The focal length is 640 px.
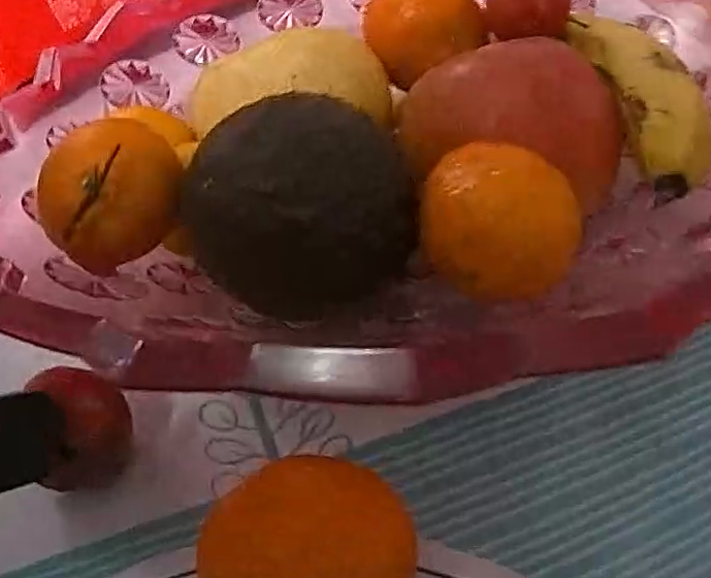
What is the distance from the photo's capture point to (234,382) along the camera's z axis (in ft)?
0.31

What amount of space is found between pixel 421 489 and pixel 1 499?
0.13 m

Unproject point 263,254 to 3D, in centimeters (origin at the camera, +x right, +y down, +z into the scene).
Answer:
(-2.0, -0.8, 13.5)

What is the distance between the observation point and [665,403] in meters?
0.16

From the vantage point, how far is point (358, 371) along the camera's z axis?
90 mm

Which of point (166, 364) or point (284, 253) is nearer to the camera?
point (166, 364)

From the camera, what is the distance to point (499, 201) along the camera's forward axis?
0.14m

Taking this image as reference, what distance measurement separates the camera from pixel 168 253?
0.17m

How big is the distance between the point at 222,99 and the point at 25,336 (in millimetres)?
108

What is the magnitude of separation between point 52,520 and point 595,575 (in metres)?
0.15

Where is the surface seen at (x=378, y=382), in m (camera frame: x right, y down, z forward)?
(0.003, 0.013, 0.089)

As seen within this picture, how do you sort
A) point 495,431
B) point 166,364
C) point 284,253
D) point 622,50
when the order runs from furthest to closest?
1. point 622,50
2. point 495,431
3. point 284,253
4. point 166,364

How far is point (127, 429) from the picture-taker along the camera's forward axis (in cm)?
15.6

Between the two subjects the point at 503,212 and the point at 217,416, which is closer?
the point at 503,212

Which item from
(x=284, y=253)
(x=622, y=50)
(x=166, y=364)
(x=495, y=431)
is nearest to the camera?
(x=166, y=364)

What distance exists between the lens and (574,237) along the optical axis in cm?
14.3

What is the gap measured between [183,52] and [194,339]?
8.02 inches

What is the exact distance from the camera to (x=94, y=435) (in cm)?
14.8

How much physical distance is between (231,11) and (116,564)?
239 millimetres

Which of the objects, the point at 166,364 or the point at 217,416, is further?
the point at 217,416

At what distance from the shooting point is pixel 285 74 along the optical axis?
0.18 meters

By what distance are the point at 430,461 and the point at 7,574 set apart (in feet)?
0.40

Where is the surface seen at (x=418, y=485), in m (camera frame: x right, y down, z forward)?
(0.016, 0.048, 0.151)
